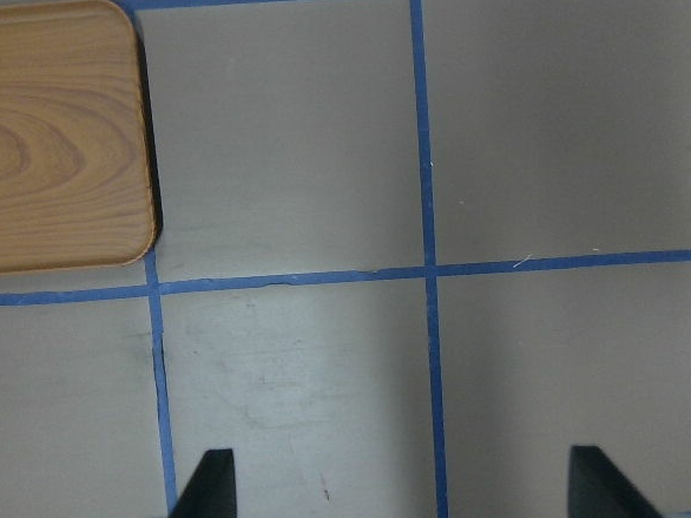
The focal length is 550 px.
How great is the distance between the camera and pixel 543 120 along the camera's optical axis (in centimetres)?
46.5

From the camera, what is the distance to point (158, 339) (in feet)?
1.58

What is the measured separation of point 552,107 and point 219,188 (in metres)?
0.29

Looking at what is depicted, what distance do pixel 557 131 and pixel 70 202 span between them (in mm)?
422

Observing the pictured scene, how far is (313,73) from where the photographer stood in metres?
0.47

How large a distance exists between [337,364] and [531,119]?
270 mm

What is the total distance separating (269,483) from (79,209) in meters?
0.29

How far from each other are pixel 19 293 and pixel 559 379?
48.0 cm

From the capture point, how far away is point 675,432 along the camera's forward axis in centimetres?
48.2

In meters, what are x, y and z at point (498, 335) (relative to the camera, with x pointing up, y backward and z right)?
(-0.068, -0.478, 0.135)

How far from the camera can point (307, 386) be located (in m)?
0.48

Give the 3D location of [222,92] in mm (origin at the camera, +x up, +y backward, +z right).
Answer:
(142, -467, -105)

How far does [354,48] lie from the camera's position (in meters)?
0.46

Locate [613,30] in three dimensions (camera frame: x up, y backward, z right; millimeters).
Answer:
(195, -459, 229)

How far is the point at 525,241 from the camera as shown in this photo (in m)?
0.47

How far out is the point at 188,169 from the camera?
0.47 meters

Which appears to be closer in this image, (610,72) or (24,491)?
(610,72)

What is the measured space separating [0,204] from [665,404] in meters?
0.61

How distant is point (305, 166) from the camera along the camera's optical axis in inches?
18.53
